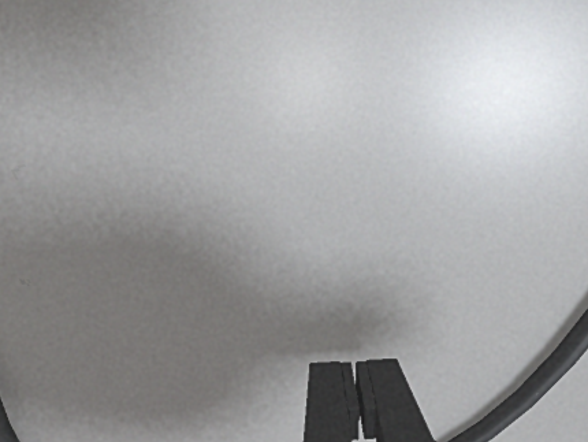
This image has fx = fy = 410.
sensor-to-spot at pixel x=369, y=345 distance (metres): 0.111
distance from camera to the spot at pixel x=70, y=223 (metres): 0.096
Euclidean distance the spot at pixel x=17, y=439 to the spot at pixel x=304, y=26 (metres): 0.137
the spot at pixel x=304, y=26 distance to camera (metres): 0.081
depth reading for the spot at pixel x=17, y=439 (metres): 0.120
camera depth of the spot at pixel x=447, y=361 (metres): 0.113
